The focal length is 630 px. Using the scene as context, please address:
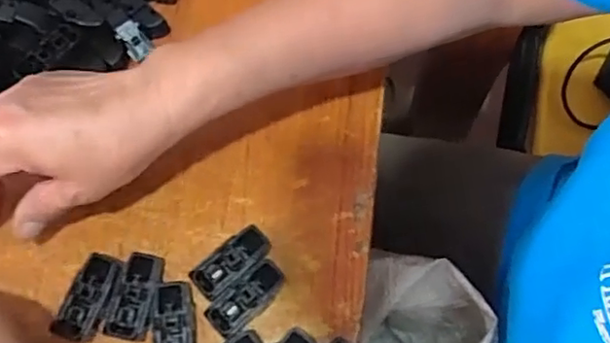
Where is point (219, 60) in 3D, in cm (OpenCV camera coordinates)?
(-4.7, -6.2, 34.4)

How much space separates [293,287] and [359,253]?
0.048 m

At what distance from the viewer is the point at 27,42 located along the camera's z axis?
0.424 metres

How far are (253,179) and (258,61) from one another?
0.338ft

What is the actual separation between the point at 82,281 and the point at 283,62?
0.576 ft

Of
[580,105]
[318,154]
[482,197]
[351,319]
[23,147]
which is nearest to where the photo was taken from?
[23,147]

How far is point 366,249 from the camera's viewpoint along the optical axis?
0.409 m

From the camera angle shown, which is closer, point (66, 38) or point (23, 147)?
point (23, 147)

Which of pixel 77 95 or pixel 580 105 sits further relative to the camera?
pixel 580 105

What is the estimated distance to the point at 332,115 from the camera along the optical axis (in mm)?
445

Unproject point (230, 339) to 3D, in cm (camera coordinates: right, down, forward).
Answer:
(-4.3, 9.7, 37.2)

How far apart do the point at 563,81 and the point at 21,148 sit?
2.109 feet

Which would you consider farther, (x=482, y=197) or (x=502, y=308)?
(x=482, y=197)

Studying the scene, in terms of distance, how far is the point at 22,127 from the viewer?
1.082 ft

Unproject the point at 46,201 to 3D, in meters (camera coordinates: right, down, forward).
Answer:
(-0.146, 0.016, 0.364)

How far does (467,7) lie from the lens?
0.361m

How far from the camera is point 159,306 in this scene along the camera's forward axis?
0.380m

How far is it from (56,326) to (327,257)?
163mm

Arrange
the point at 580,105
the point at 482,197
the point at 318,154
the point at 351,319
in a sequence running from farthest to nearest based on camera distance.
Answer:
1. the point at 580,105
2. the point at 482,197
3. the point at 318,154
4. the point at 351,319

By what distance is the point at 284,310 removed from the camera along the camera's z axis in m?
0.394

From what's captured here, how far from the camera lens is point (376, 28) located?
35.9cm

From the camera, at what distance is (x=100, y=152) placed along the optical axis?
1.112ft

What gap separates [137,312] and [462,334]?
25.5cm
